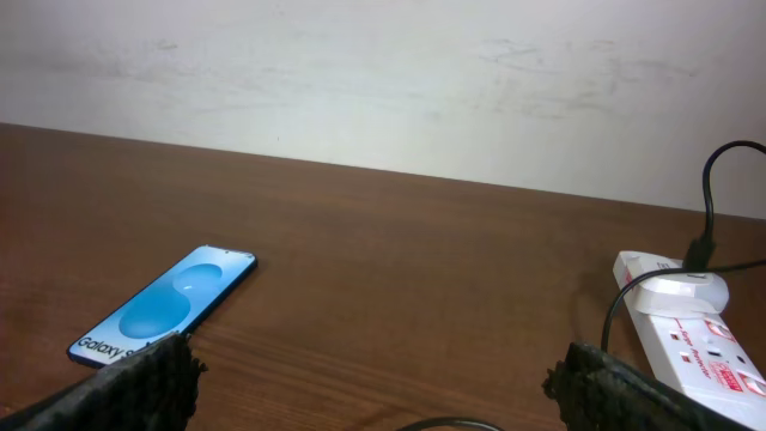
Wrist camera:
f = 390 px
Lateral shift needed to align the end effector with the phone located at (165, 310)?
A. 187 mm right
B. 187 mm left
B.
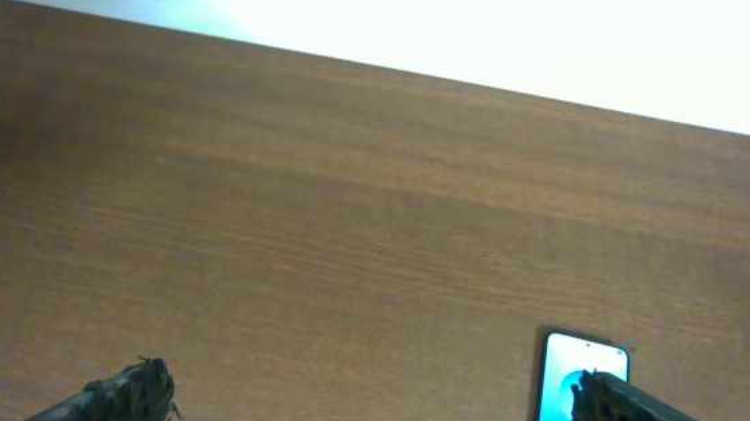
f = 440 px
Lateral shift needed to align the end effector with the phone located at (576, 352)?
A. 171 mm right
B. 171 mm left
A.
